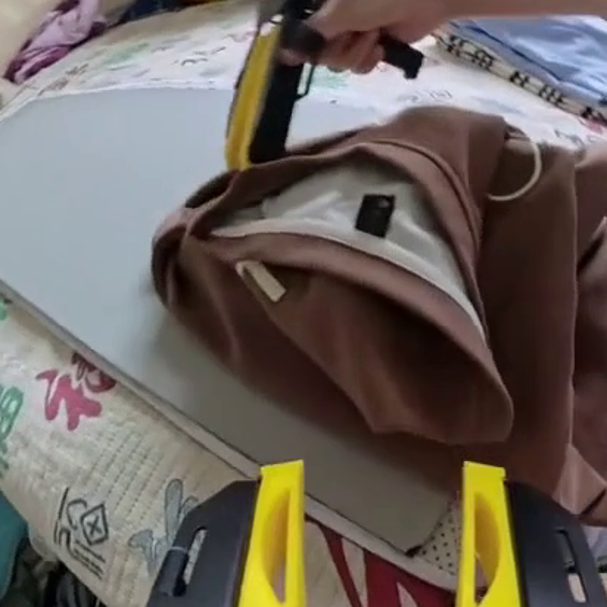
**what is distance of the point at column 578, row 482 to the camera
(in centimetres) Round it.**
It's 23cm away.

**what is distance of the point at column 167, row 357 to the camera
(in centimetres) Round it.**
It's 36cm away.

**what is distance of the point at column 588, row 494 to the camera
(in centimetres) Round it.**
It's 22cm away.

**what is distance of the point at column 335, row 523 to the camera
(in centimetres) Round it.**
It's 25cm away.

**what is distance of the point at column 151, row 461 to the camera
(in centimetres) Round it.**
It's 31cm away.

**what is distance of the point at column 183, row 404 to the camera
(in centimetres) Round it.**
It's 33cm away.

